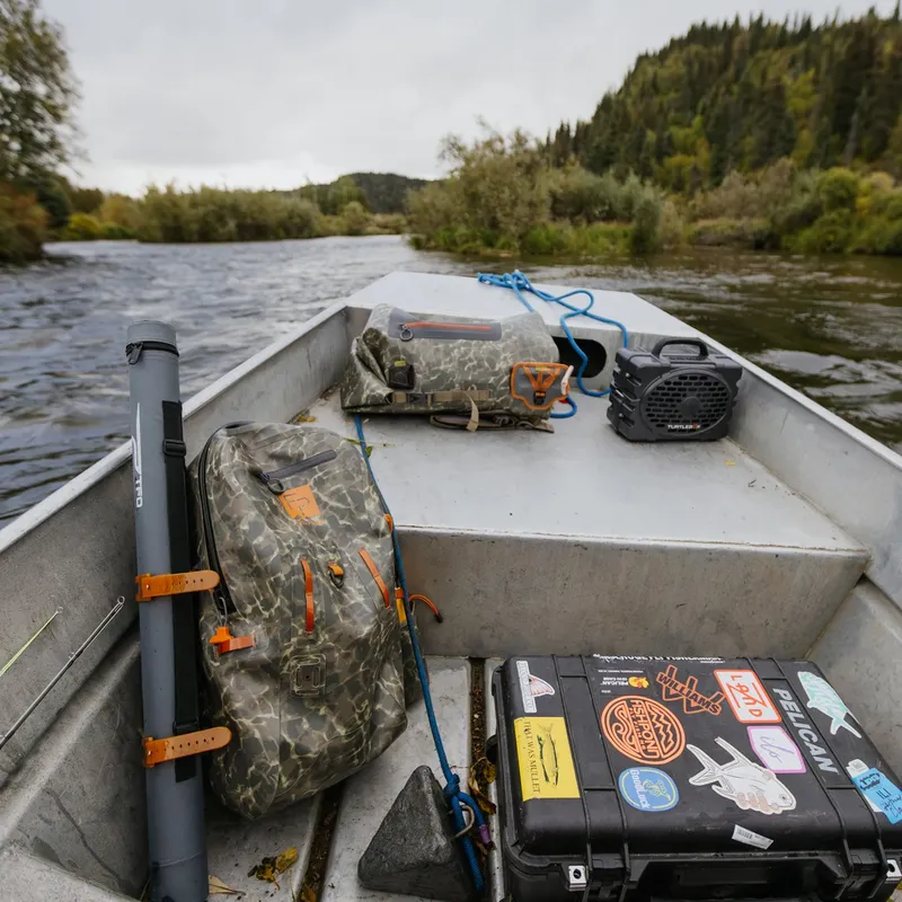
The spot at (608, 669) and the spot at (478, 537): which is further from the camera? The spot at (478, 537)
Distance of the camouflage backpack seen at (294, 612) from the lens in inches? 32.2 in
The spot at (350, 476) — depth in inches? 39.7 in
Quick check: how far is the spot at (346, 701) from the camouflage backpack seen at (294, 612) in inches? 5.5 in
